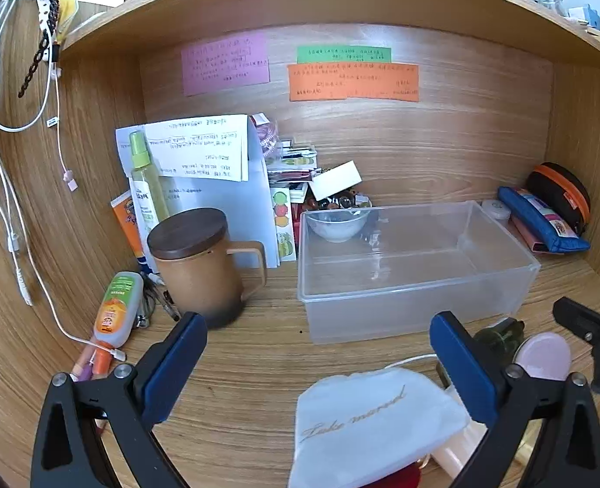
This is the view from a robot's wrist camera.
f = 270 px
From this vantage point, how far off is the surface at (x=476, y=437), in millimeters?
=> That's 113 millimeters.
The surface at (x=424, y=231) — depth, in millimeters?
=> The surface at (x=424, y=231) sits about 359 millimeters away.
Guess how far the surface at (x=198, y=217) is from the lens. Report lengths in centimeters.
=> 27.3 centimeters or so.
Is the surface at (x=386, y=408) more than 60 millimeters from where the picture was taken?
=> Yes.
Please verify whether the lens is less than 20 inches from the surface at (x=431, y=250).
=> Yes.
